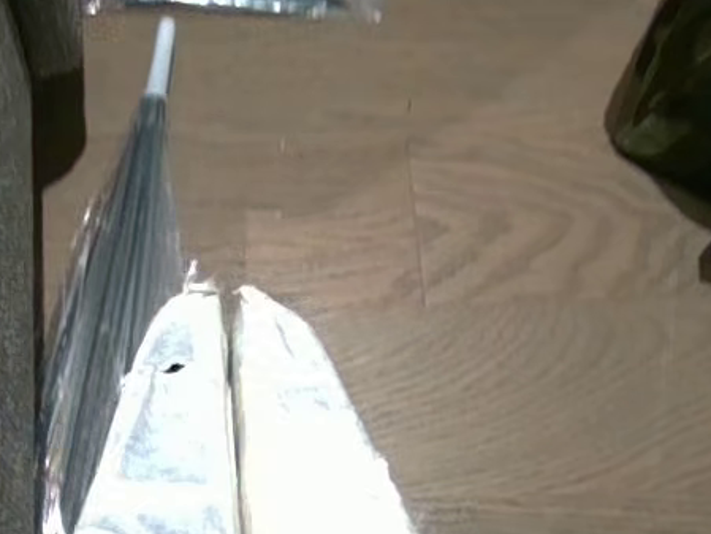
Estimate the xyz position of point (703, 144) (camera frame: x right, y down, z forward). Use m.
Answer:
(0.220, -0.076, 0.746)

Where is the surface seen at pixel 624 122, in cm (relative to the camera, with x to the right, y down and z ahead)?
(18.3, -9.9, 79.9)

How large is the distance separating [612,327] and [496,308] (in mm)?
78

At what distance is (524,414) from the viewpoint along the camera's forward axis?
0.718m

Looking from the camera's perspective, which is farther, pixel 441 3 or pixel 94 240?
pixel 441 3

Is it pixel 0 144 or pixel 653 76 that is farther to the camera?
pixel 653 76

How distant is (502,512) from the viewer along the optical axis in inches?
27.24

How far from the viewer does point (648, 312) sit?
2.479 feet

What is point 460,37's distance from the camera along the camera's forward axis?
81.5cm

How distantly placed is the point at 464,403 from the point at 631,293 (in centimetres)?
14.0

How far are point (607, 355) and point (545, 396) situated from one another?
5.2cm

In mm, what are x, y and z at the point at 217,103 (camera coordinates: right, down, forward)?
(-104, -120, 769)

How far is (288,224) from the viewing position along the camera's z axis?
2.441ft

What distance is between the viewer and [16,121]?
0.537 m

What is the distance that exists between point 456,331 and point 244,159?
0.195 meters

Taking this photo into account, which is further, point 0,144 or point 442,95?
point 442,95

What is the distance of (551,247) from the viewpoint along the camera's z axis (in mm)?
764

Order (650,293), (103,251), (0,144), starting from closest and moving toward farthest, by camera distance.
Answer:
(0,144)
(103,251)
(650,293)

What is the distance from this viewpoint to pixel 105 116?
75.5 centimetres

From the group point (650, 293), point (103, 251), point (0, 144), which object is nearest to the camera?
point (0, 144)

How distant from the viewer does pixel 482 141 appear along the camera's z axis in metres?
0.786

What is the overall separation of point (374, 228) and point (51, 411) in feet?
0.868

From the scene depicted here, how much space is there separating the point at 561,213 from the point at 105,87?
1.119ft
